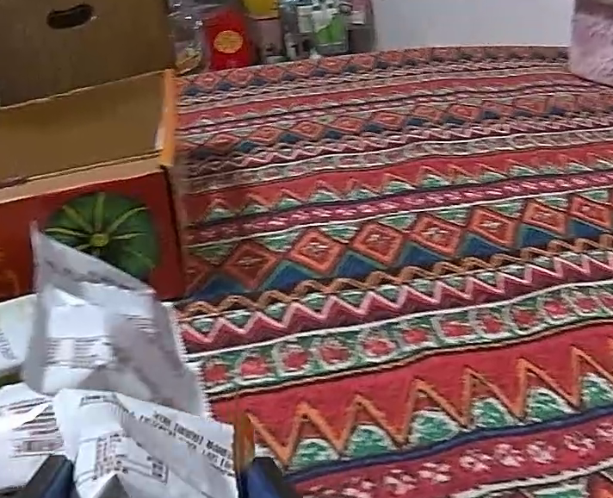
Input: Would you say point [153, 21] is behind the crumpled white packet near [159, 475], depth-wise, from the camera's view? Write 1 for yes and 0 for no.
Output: 1
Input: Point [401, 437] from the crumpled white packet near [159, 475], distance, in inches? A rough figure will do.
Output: About 5 inches, straight-line.
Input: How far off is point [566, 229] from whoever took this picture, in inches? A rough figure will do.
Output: The camera is 14 inches from point [566, 229].
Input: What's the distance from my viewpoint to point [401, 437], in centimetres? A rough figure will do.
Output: Point [401, 437] sits about 23 centimetres away.
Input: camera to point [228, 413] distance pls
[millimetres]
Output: It's roughly 242 millimetres from the lens.
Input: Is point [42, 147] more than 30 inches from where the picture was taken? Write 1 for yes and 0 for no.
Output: 0
